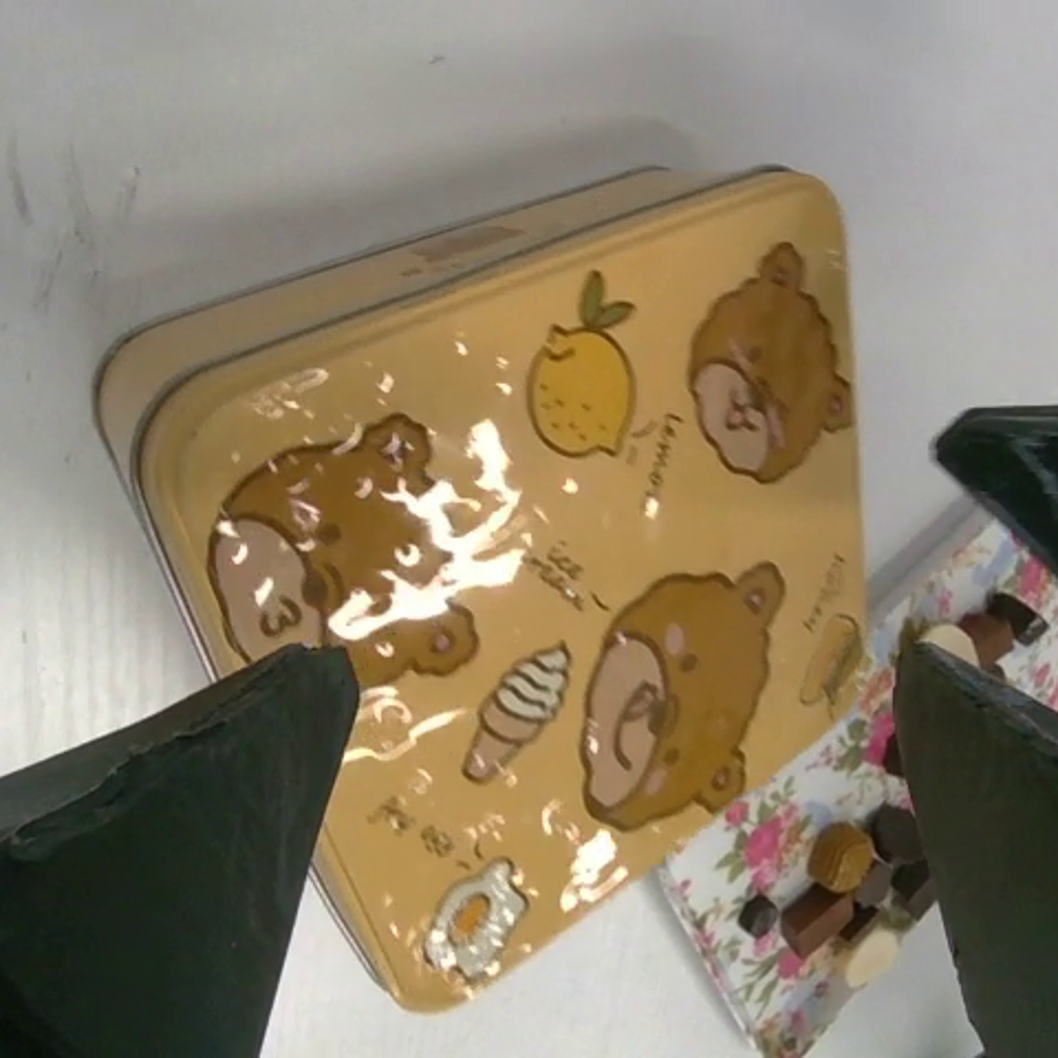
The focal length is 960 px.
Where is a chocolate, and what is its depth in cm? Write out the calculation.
Position in the image: (814, 920)
Edge pixels: (787, 942), (842, 895)
Apparent span = sqrt((842 - 787)**2 + (942 - 895)**2) = 72 px
True span ~ 3.5 cm
Depth = focal length * true span / apparent span = 960 * 3.5 / 72 = 46.7 cm
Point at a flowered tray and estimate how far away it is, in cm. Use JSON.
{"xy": [783, 990], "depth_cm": 47.9}
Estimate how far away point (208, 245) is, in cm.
21.7
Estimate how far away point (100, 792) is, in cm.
8.7
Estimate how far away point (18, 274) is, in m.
0.197
